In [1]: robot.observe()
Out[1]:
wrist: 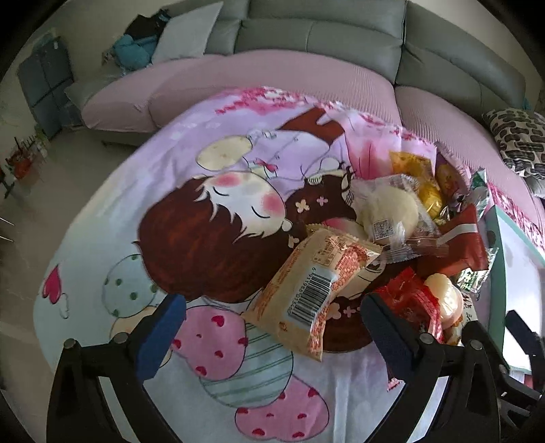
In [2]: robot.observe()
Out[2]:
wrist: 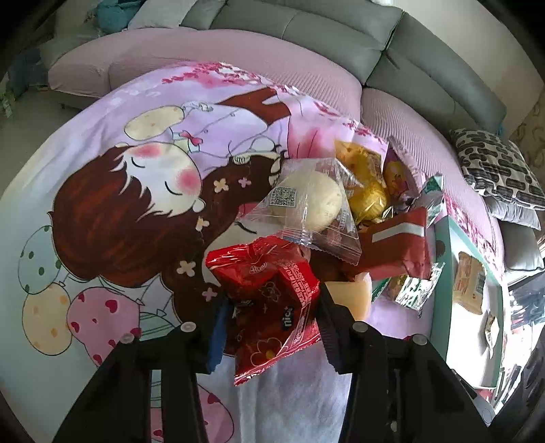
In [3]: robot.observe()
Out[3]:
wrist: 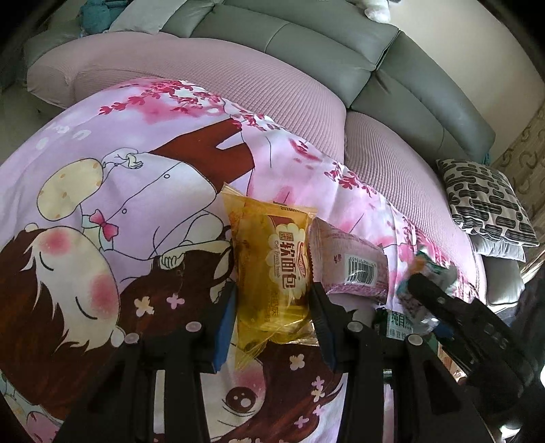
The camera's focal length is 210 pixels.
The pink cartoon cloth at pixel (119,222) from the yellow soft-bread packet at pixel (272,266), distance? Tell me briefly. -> Somewhere around 4.2 inches.
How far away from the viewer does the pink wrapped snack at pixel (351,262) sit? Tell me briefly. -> Approximately 5.9 inches.
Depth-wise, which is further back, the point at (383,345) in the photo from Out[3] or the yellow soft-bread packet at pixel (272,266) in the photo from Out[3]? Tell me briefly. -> That's the yellow soft-bread packet at pixel (272,266) in the photo from Out[3].
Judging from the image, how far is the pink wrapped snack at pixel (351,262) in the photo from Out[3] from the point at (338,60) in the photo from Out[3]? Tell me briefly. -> My estimate is 33.4 inches.
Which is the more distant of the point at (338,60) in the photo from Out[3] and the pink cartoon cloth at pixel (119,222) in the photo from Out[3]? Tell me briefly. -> The point at (338,60) in the photo from Out[3], I'd say.
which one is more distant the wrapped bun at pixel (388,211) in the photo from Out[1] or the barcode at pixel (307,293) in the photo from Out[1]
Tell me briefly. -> The wrapped bun is further.
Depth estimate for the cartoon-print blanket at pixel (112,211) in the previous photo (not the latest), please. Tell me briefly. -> Looks like 5.2 inches.
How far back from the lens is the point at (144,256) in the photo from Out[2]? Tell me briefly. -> That's 5.1 inches.
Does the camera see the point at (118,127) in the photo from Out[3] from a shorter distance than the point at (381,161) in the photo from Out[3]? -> yes
